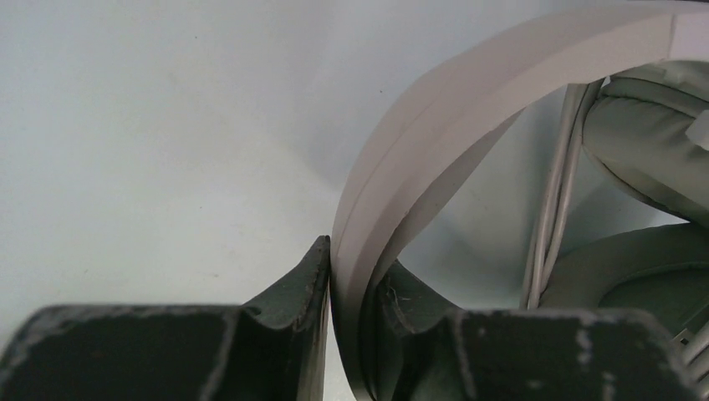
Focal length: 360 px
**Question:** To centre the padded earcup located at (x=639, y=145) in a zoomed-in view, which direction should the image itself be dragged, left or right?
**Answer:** left

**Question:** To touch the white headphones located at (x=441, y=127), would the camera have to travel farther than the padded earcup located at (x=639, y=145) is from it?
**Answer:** no

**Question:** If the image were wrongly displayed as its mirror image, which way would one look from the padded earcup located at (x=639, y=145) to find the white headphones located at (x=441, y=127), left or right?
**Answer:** right

